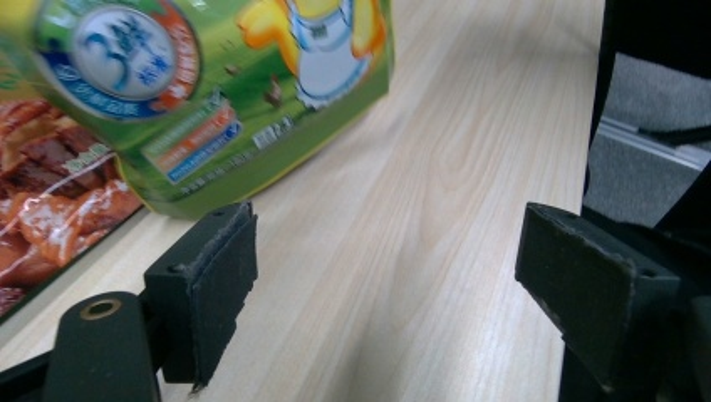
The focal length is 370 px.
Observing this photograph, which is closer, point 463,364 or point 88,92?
point 88,92

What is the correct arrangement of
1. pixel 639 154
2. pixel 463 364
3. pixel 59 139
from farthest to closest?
pixel 639 154 → pixel 59 139 → pixel 463 364

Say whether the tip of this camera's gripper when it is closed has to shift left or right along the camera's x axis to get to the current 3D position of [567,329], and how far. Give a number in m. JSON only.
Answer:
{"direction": "right", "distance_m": 0.036}

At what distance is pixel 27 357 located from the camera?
134 millimetres

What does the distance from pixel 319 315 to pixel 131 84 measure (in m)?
0.11

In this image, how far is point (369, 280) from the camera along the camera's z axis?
162mm

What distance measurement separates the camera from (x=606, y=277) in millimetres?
68

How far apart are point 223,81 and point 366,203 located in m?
0.09

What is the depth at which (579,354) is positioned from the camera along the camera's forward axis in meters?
0.07

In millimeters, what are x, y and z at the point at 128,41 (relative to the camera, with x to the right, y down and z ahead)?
(-70, -50, 111)

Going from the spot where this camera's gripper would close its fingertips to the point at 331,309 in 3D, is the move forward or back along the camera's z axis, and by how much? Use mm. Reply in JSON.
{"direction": "forward", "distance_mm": 40}

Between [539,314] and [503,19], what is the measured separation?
244 mm

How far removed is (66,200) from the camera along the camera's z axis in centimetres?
16.0

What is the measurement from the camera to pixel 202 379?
0.07m

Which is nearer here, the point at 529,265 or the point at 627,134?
the point at 529,265

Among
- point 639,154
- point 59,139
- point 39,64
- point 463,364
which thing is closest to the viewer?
point 39,64

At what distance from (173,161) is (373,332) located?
4.12 inches

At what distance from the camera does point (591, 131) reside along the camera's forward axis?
0.799 ft

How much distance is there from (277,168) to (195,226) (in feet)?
0.30

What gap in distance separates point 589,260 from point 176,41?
0.13m

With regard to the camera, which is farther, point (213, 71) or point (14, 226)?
point (14, 226)

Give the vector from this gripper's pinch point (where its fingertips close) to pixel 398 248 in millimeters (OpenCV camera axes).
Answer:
(11, 15, 59)

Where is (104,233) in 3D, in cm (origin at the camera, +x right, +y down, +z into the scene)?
(-10.8, 1.4, 15.6)

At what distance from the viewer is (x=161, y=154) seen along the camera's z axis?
0.14 metres

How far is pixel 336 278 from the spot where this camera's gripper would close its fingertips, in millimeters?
58

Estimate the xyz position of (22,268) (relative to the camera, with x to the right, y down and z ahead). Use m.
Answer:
(-0.132, 0.027, 0.143)

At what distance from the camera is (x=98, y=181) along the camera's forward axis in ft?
0.55
